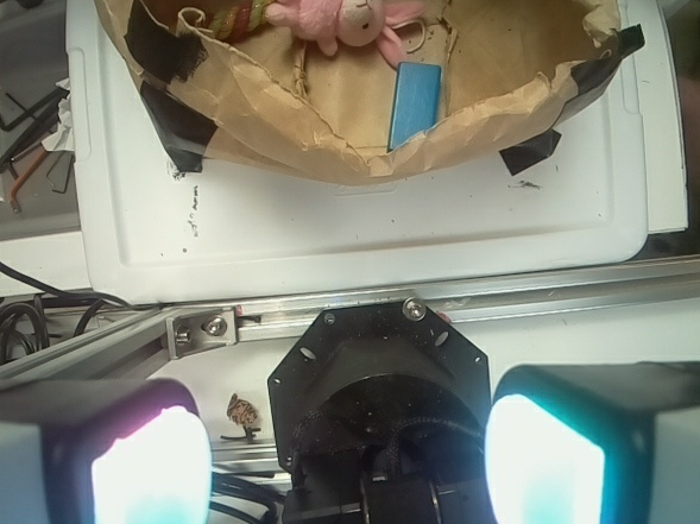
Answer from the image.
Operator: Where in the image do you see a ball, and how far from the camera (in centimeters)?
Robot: Not in view
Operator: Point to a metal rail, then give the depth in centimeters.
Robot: <543, 289>, 28.1 cm
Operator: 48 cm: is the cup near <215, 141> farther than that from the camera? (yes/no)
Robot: No cup visible
